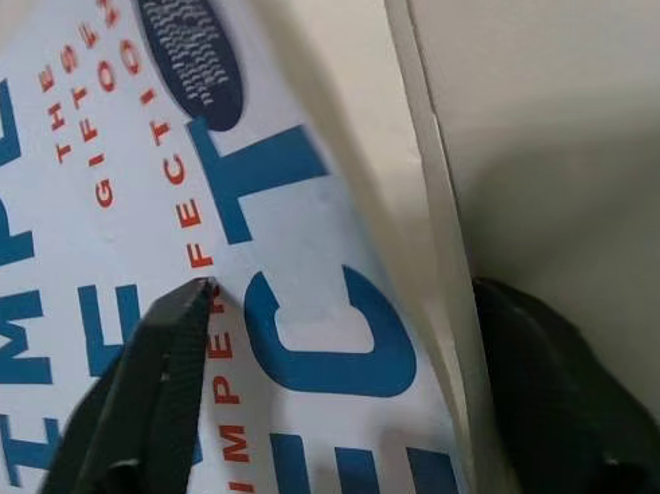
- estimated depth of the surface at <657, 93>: 7.9cm
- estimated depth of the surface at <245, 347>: 10.6cm
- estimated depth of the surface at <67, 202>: 12.6cm
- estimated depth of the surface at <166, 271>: 11.2cm
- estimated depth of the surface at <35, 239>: 13.6cm
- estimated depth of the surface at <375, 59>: 8.5cm
